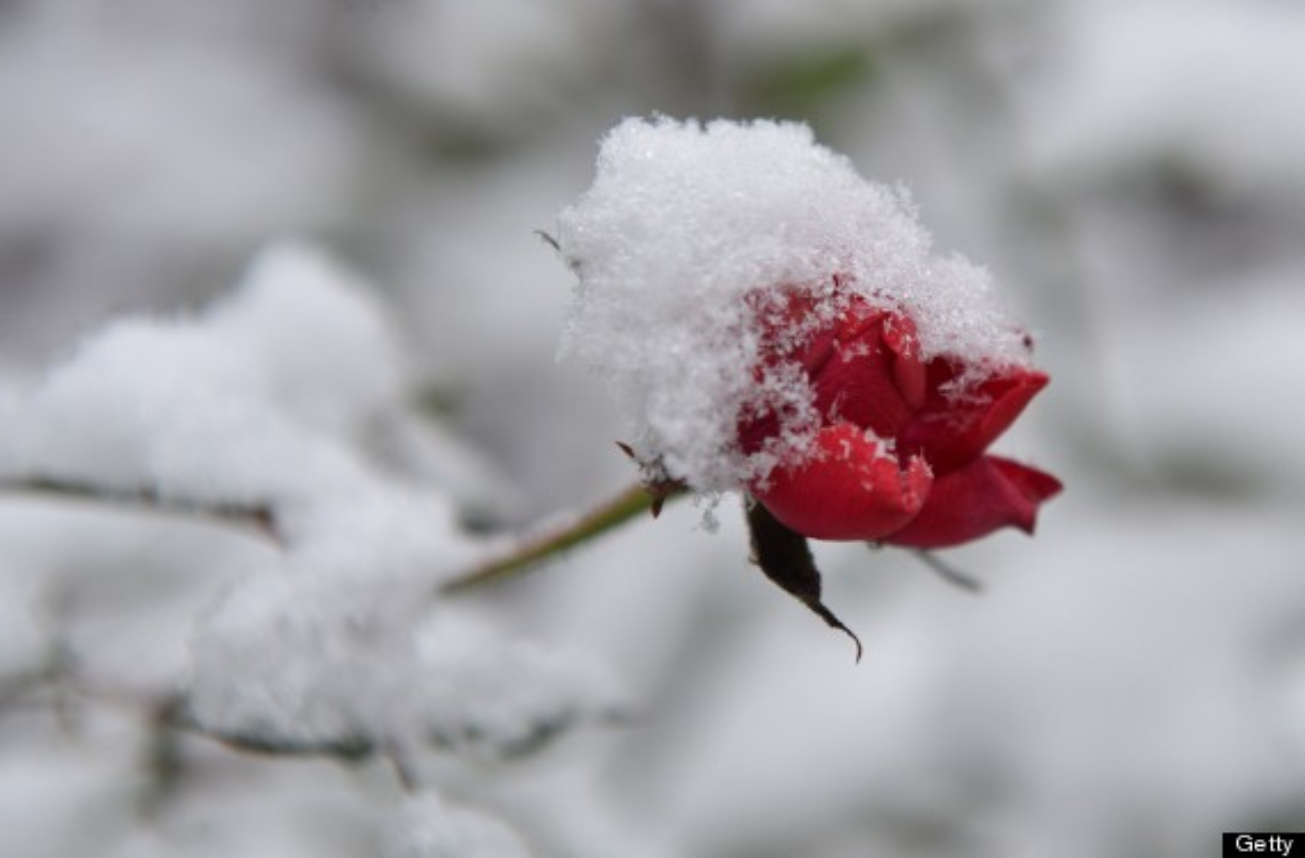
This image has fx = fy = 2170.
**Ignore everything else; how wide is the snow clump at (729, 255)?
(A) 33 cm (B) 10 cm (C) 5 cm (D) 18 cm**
C

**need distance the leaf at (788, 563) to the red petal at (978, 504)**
3 cm

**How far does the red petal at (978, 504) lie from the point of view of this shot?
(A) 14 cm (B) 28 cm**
B

